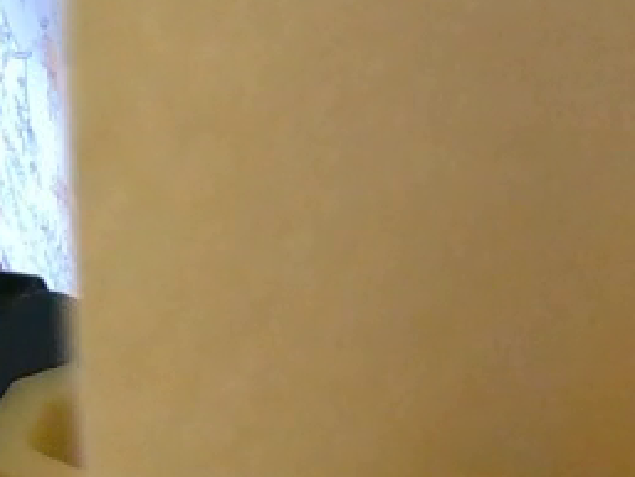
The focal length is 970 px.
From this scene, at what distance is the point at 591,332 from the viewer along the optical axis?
0.08m

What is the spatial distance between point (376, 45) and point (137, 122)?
0.02 meters

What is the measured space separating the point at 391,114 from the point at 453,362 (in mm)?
21

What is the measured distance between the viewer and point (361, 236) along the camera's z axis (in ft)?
0.25

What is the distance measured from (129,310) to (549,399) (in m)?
0.03

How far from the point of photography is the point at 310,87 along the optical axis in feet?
0.24

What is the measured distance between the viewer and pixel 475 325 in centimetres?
7.8

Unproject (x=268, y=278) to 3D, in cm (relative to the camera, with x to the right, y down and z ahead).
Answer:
(-0.4, 0.3, 7.4)

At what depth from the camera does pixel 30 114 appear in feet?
0.99

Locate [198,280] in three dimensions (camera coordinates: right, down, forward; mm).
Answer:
(-9, 3, 74)

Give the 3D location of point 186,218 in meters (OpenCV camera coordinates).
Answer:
(-0.010, -0.002, 0.074)

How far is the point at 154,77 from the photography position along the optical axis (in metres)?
0.07

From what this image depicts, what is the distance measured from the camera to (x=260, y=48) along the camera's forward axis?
74mm

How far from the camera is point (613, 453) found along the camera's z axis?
0.08 m

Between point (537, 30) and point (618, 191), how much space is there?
14mm

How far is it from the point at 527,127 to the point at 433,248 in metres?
0.01

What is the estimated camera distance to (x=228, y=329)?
74 millimetres

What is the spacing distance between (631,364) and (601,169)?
0.02 meters
